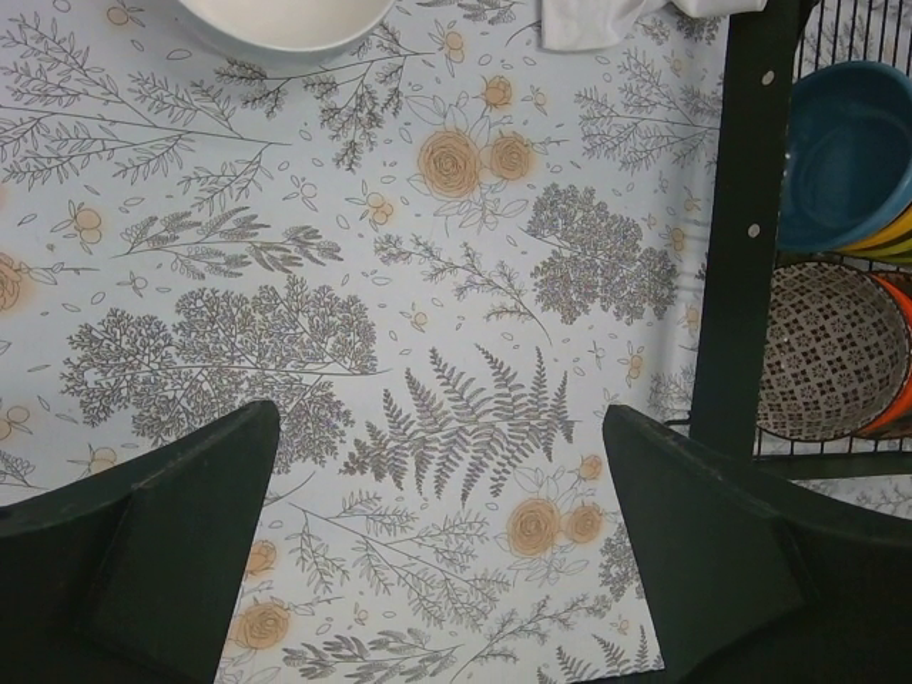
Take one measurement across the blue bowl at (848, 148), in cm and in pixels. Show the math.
Actual size ~ 11.5 cm
Opposite edges: (844, 63), (844, 250)
Apparent size = 250 - 63 = 187 px
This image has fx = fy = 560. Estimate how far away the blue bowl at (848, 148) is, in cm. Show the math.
Distance = focal length * actual size / apparent size = 560 * 11.5 / 187 = 34.4 cm
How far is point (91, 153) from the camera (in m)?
0.262
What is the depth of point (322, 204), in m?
0.304
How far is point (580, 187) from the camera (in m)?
0.364
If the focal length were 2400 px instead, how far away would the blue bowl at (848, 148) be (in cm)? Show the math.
Distance = focal length * actual size / apparent size = 2400 * 11.5 / 187 = 147.6 cm
